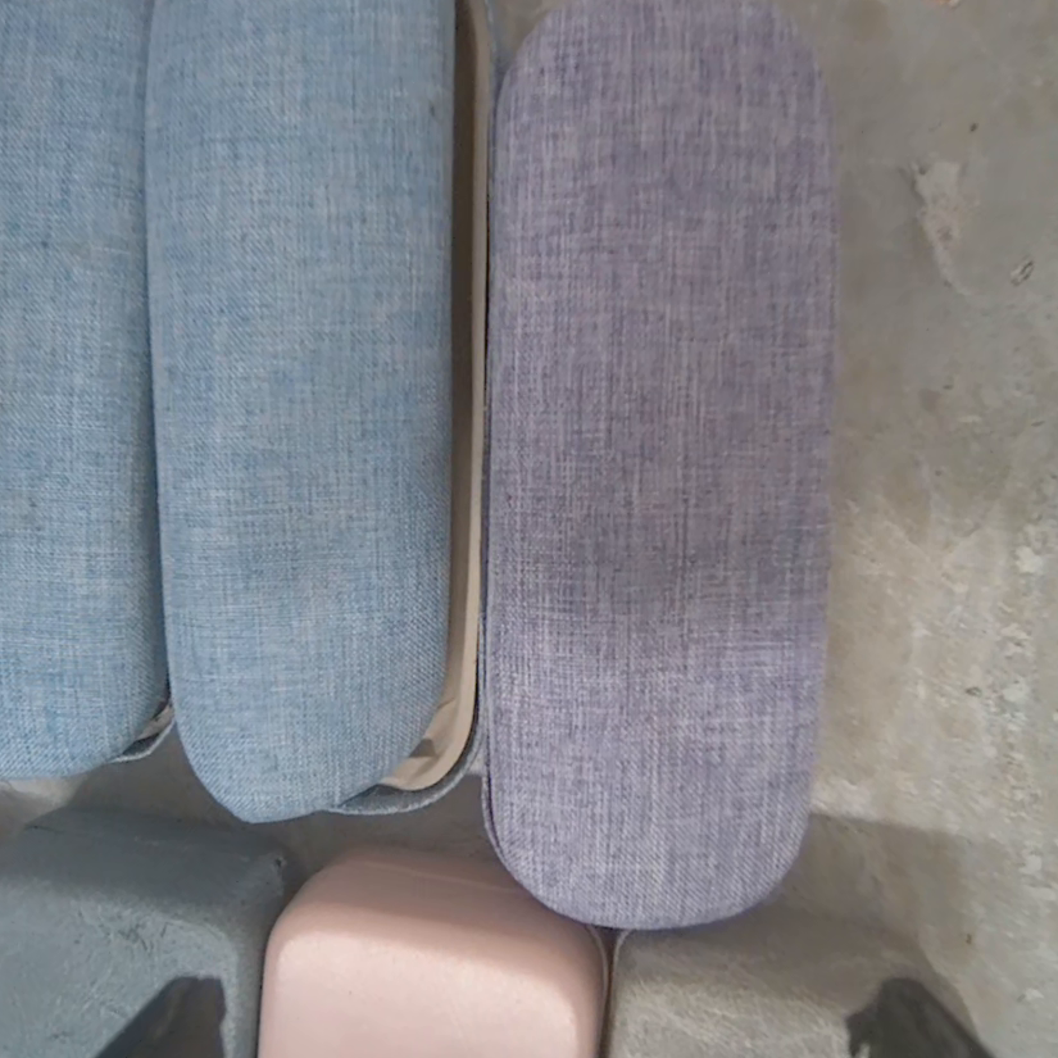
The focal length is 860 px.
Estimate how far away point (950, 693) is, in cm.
17.9
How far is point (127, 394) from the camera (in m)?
0.163
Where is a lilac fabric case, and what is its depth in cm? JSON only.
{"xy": [664, 207], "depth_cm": 14.6}
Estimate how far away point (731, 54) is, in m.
0.143
